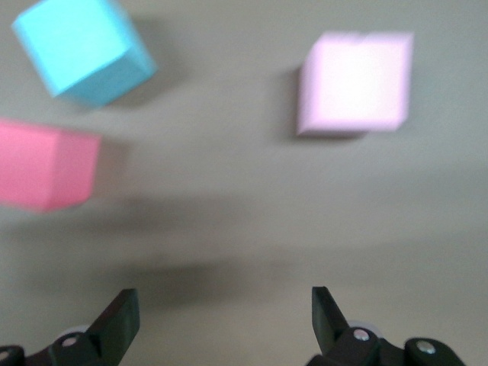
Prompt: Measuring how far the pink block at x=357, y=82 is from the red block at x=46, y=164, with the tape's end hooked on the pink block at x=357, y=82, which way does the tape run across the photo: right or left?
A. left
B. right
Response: A. left

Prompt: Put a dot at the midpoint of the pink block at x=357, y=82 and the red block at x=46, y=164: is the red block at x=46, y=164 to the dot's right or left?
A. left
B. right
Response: A. left

